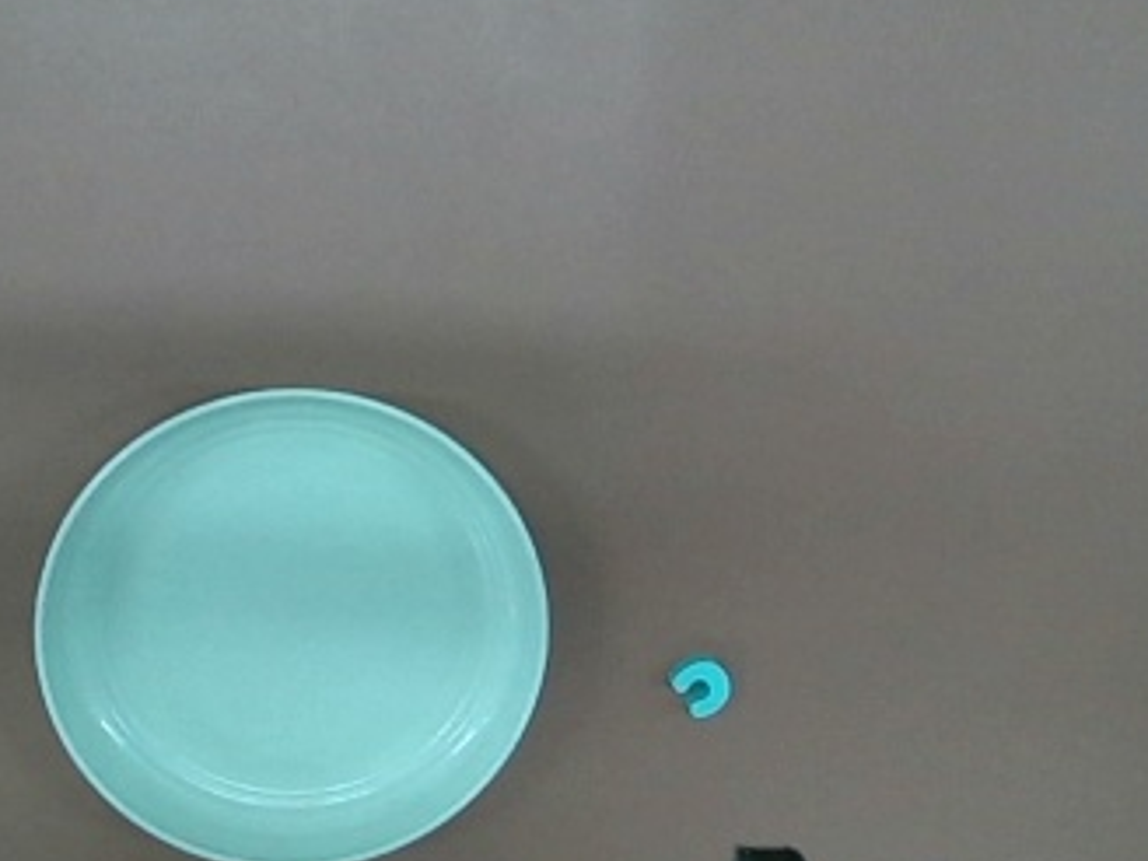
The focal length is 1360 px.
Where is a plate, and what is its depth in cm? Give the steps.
Position in the image: (288, 596)
Edges: (36, 630), (547, 630)
Apparent size = 547 - 36 = 511 px
Actual size ≈ 19.8 cm
Distance from the camera = focal length × actual size / apparent size = 1360 × 19.8 / 511 = 52.7 cm
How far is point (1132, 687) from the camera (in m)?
0.585
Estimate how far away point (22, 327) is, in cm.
52.2
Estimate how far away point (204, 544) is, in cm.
53.7
